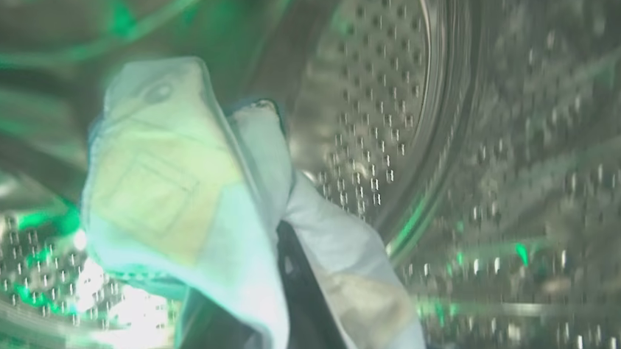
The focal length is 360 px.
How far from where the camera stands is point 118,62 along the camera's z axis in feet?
0.810

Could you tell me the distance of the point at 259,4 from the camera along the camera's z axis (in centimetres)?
26.0

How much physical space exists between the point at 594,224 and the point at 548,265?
39 millimetres

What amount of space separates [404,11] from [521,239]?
7.78 inches

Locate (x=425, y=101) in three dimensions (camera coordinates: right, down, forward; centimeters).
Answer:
(10.2, -6.5, 34.5)

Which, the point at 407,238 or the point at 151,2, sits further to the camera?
the point at 407,238

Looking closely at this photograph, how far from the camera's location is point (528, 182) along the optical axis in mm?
275

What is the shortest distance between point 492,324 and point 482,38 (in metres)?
0.219

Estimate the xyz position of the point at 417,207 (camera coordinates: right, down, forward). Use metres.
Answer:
(0.103, 0.033, 0.368)

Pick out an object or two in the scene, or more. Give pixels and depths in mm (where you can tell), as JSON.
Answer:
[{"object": "clothes", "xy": [170, 204]}, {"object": "washing machine", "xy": [376, 71], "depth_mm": 322}]

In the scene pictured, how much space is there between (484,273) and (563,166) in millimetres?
94

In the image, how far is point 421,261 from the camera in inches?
13.61

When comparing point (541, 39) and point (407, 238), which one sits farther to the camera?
point (407, 238)

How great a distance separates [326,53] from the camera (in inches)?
11.76

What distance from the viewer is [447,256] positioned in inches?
12.78

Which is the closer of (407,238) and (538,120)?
(538,120)

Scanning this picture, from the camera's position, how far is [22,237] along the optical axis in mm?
275

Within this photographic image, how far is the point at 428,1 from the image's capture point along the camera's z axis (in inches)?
12.21
